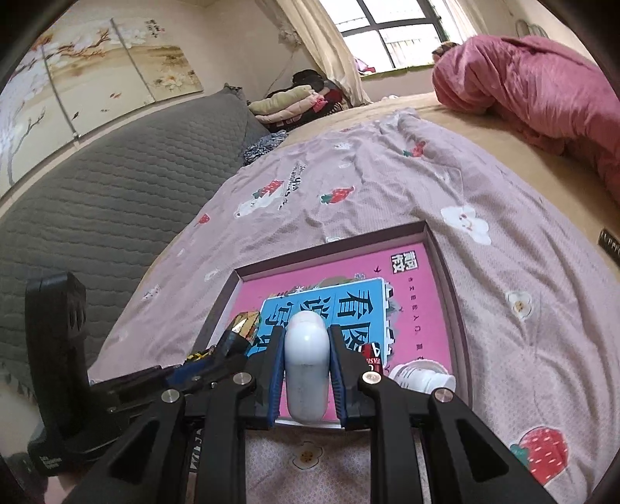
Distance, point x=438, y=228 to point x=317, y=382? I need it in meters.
Around 0.265 meters.
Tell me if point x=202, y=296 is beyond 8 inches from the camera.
Yes.
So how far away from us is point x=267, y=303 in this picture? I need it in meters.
Around 0.328 meters.
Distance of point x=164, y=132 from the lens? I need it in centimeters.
Around 82.0 centimeters.
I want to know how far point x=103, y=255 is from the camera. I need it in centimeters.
Around 53.7 centimeters.
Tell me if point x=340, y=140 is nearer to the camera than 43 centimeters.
No.
